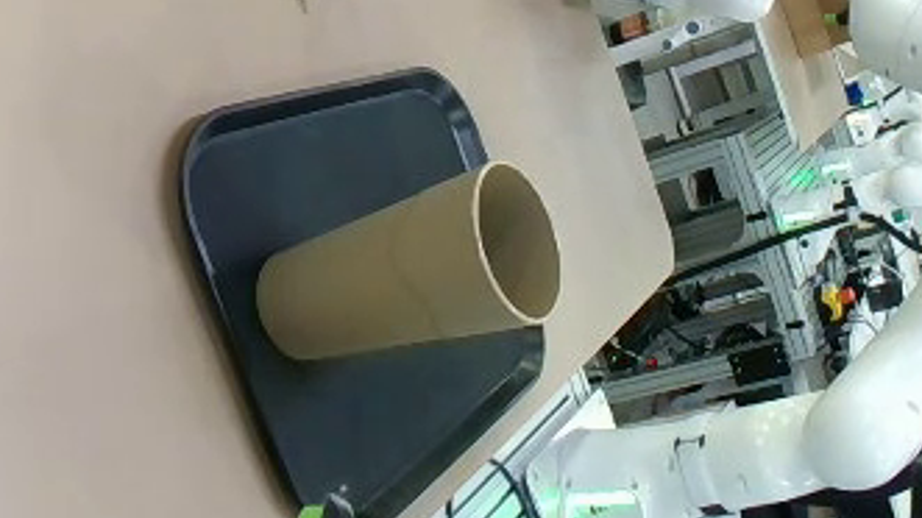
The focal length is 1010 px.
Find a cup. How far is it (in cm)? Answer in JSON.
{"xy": [461, 260], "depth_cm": 48.6}
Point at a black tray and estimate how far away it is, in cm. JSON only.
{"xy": [366, 427], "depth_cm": 61.3}
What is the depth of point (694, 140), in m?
2.909
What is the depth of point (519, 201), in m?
0.552
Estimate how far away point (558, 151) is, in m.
0.988
